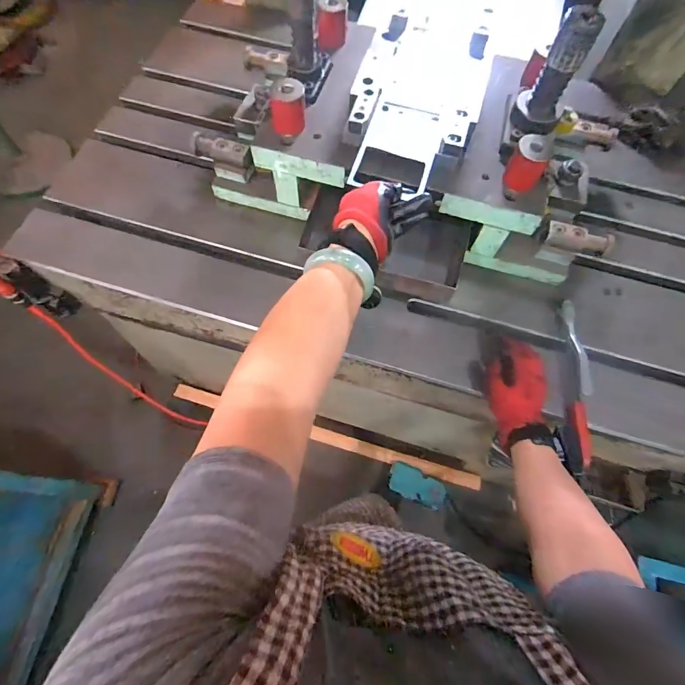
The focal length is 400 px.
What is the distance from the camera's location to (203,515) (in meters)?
0.216

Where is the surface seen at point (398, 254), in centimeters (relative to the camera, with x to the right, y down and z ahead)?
(8.3, -13.1, 59.0)

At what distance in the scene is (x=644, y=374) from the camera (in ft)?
2.089

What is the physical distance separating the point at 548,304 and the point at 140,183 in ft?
2.469

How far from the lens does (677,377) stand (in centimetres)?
62.6

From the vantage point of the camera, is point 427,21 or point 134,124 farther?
point 134,124

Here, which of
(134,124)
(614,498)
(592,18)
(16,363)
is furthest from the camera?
(16,363)

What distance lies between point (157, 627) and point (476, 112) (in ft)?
2.139

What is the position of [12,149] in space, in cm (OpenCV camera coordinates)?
(-122.5, -71.6, 146.6)

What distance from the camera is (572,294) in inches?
25.80

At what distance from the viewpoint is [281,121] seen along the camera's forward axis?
0.581 meters

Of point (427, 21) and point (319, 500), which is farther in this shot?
point (319, 500)

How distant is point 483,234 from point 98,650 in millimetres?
624

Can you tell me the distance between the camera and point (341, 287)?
15.02 inches

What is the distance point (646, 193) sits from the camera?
0.827m

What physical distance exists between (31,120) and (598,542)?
2127 mm

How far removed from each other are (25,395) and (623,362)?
2.149 metres

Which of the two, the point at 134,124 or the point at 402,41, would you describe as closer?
the point at 402,41

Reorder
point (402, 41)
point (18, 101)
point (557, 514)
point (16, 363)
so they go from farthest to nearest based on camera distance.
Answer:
point (16, 363)
point (18, 101)
point (402, 41)
point (557, 514)

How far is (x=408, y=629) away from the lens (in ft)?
0.868

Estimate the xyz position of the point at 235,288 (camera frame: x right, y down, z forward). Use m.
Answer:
(-0.181, -0.091, 0.671)

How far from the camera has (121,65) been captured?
5.981 ft

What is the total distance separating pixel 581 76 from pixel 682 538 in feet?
3.142
